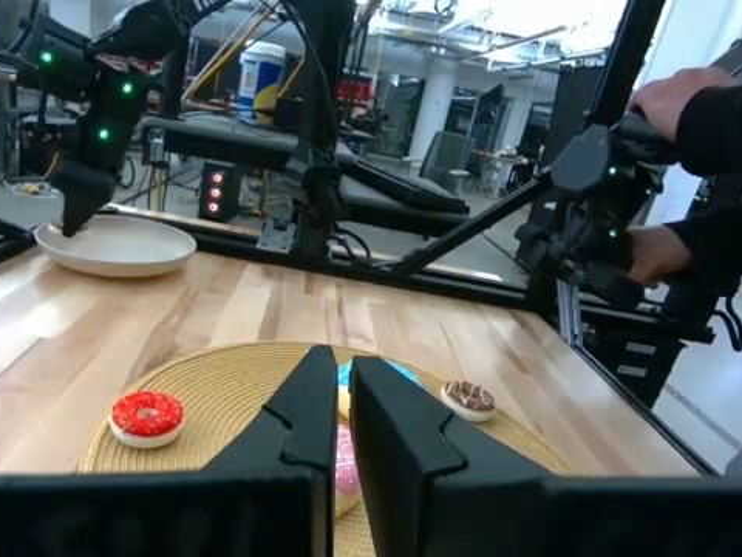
Input: The gripper should point straight at the red donut near x=146, y=416. How far must it move in each in-plane direction (cm)? Positive means left and up.
Output: (11.5, -14.1)
Input: What forward distance along the gripper's axis separates the fingertips from the red donut near x=146, y=416 (cm)?
Output: 18.5
